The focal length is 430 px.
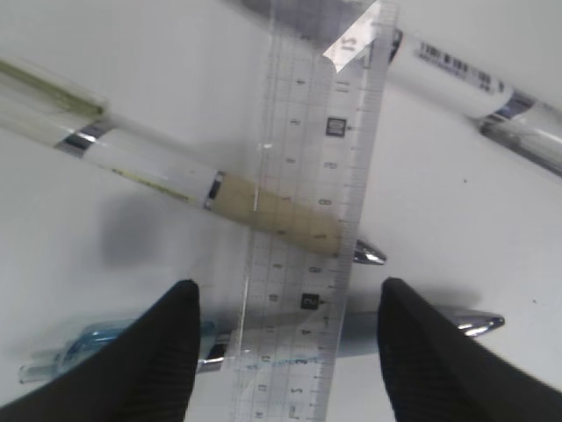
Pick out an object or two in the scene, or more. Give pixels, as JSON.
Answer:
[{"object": "clear ruler", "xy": [307, 255]}]

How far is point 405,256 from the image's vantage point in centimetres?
13.1

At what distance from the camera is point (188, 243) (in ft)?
0.413

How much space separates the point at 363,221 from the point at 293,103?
0.132ft

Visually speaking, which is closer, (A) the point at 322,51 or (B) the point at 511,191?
(A) the point at 322,51

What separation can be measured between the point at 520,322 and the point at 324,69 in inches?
4.07

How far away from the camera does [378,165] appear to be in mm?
124

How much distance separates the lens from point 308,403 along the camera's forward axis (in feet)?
0.430

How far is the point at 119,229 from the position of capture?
0.405 ft

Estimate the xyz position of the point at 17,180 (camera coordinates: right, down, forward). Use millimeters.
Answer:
(-71, -4, 118)

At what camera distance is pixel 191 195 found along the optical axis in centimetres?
11.3

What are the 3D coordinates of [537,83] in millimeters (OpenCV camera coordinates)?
(69, -30, 117)

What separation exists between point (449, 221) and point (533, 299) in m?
0.041

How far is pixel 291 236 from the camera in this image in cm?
11.6

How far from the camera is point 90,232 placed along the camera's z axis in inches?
4.85

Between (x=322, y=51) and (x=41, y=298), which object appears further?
(x=41, y=298)

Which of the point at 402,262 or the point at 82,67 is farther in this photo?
the point at 402,262
